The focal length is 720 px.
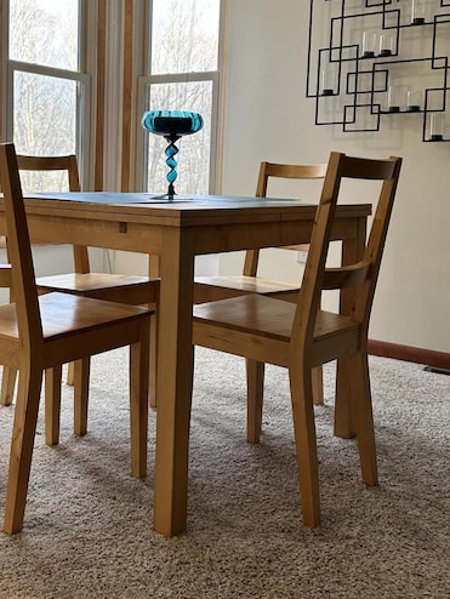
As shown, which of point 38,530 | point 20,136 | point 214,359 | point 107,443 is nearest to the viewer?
point 38,530

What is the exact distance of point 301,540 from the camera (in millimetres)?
1715

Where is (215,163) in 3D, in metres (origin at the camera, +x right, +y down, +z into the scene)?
(-0.06, -0.80, 4.13)

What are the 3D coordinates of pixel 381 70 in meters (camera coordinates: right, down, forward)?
(0.74, -1.08, 3.34)

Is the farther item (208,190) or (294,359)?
(208,190)

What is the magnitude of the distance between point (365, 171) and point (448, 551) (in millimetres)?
890

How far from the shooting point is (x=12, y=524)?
1.65 meters

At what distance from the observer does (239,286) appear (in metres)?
2.46

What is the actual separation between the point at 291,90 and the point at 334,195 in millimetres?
2156

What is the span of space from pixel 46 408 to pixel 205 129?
7.85ft

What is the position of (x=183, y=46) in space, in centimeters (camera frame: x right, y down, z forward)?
(-24, -151, 415)

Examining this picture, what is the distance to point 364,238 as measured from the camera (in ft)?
7.65

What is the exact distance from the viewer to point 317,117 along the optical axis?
3.57 meters

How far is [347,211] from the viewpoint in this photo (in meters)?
2.15

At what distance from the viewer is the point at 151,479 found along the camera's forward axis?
200 cm

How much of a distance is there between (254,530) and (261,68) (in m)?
2.67

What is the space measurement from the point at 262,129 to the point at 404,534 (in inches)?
98.1

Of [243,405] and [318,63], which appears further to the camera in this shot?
[318,63]

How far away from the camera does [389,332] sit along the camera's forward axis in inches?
138

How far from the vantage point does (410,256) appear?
3393 mm

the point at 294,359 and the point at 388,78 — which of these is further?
the point at 388,78

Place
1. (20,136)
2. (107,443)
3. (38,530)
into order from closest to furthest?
(38,530) < (107,443) < (20,136)

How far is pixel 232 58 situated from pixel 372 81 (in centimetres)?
86
